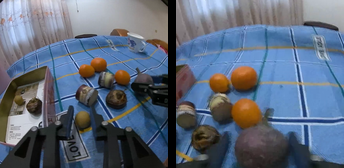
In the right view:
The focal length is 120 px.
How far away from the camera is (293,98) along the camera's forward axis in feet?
0.58

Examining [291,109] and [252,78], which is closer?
[291,109]

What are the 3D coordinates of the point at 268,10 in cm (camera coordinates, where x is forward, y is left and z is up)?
(148.2, -12.5, 105.4)

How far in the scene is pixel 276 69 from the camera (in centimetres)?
24.8

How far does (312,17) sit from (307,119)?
251.9 centimetres

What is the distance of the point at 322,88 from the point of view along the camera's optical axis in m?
0.18

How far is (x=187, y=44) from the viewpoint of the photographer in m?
0.44

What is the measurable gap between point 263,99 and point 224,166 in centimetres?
11.2

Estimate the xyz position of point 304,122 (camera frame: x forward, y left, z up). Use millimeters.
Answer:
(140, -58, -47)

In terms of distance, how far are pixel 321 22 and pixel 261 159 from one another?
8.462 feet

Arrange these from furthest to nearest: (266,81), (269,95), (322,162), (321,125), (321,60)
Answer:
(321,60)
(266,81)
(269,95)
(321,125)
(322,162)

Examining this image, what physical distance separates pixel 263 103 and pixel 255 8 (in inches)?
59.10

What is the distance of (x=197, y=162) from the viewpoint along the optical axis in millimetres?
59

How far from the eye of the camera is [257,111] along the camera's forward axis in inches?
5.46

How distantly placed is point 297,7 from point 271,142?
2.44 meters

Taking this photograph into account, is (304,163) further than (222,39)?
No

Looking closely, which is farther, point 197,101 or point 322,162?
point 197,101

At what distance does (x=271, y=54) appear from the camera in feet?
1.01

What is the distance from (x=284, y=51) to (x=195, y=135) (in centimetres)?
28.0

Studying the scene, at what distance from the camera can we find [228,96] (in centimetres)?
20.0

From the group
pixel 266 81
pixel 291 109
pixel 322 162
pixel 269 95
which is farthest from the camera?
pixel 266 81

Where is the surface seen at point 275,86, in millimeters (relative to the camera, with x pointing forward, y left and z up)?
(204, -27, -4)

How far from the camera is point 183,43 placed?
0.47 metres
